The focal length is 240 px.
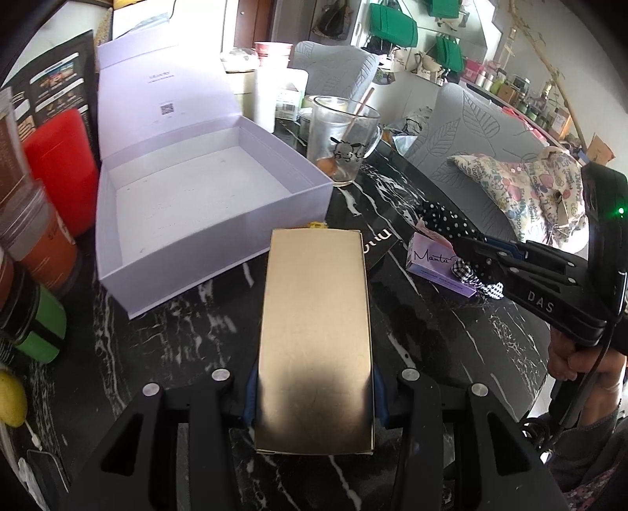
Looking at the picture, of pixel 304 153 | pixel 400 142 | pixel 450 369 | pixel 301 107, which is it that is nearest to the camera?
pixel 450 369

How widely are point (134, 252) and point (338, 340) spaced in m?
0.229

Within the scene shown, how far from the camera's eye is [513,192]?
1.077 feet

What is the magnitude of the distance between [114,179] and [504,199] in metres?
0.656

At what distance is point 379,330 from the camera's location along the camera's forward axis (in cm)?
20.2

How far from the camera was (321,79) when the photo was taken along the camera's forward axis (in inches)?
25.07

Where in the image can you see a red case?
[63,169]

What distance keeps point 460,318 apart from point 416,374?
0.190 m

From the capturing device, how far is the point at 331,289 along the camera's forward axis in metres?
0.102

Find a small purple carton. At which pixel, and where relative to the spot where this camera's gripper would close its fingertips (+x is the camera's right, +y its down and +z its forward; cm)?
(436,260), offset (13.7, -4.2, 11.2)

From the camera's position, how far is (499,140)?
0.390 meters

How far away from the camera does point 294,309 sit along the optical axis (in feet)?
0.319

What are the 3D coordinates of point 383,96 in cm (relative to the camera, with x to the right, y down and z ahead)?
(65.6, -157.2, 176.1)

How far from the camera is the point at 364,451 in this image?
7.0 centimetres

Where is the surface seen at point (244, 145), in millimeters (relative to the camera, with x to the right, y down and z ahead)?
(-108, -189, 334)

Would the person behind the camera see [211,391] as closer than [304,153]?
Yes

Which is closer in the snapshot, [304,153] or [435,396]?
[435,396]

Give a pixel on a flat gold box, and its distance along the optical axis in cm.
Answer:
[314, 334], 9.2 cm

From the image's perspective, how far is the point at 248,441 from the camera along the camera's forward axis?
0.132 metres

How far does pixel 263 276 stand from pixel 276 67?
49.4 centimetres
